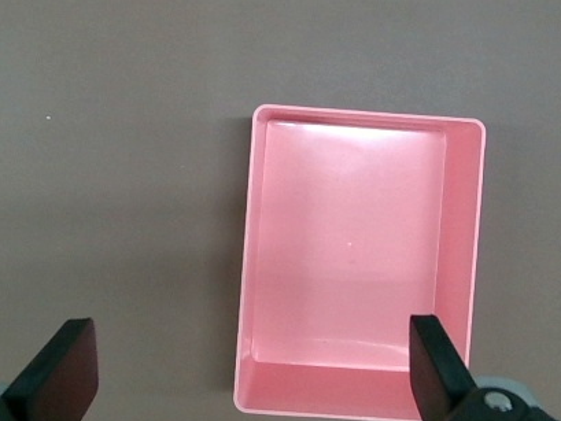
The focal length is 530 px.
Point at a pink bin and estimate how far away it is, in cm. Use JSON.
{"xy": [362, 213], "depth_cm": 64.4}
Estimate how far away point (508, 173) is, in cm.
64.2
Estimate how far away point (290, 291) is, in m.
0.65
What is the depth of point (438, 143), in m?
0.64
